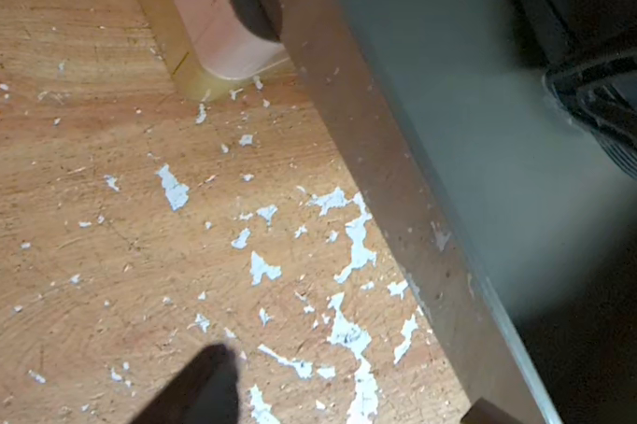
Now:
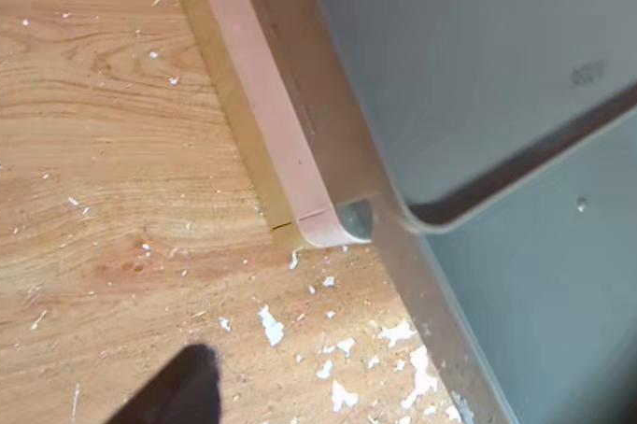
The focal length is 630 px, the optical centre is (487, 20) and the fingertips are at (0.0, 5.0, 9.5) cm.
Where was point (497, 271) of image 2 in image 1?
[449, 101]
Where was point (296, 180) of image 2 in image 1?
out of view
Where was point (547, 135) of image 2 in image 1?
out of view
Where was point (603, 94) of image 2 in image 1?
out of view
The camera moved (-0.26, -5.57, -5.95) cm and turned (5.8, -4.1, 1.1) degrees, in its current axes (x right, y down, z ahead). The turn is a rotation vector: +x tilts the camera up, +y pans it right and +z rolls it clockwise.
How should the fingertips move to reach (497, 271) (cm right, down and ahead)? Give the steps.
In image 1: (449, 101)
Lens distortion: small, but non-square pixels can throw off triangulation
Estimated depth ≈ 26.8 cm
Right of the camera ≈ 0.4 cm
Down from the camera ≈ 10.0 cm
From the fingertips = (right, down, depth) - fingertips = (0.4, 10.0, 26.8) - (0.0, 5.0, 9.5) = (0.4, 5.0, 17.3) cm
Would the fingertips close on that exact spot? no
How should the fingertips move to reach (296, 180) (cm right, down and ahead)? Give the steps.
In image 1: out of view, so can't triangulate
Estimated depth ≈ 28.0 cm
Right of the camera ≈ -8.5 cm
Down from the camera ≈ 6.7 cm
From the fingertips = (right, down, depth) - fingertips = (-8.5, 6.7, 28.0) - (0.0, 5.0, 9.5) = (-8.5, 1.7, 18.5) cm
Would the fingertips close on that exact spot? no
